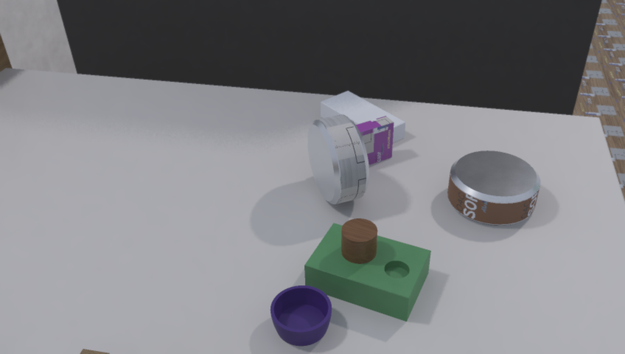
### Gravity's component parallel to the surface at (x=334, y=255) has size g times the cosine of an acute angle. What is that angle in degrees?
~90°

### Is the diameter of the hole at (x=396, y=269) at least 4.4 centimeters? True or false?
false

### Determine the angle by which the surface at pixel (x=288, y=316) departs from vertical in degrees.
~90°

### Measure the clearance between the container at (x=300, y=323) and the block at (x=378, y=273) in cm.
~1.4 centimeters

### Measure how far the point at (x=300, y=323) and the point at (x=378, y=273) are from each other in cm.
~7.5 centimeters

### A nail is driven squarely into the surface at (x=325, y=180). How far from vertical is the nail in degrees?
~90°

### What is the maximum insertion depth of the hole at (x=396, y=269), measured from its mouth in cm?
~0.7 centimeters

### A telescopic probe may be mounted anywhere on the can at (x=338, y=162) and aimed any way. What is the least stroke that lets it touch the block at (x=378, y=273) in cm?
~3.6 centimeters

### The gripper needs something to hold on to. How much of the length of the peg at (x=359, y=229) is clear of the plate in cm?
~2.4 centimeters

